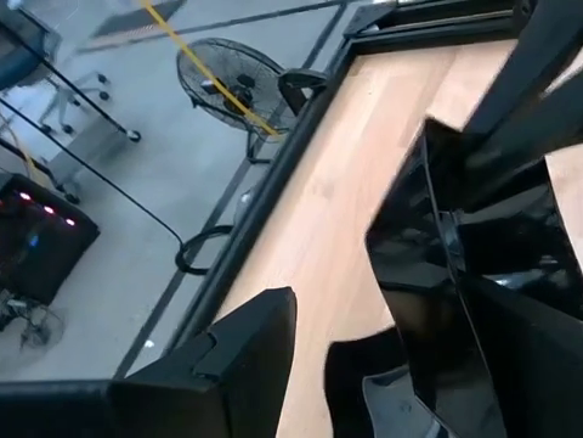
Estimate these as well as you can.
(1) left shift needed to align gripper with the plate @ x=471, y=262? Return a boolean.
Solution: false
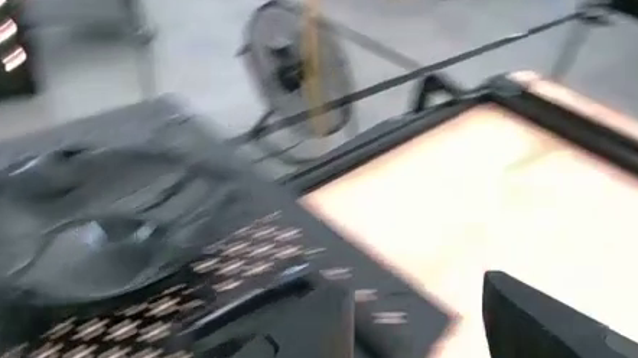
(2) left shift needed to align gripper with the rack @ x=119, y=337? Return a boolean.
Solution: true
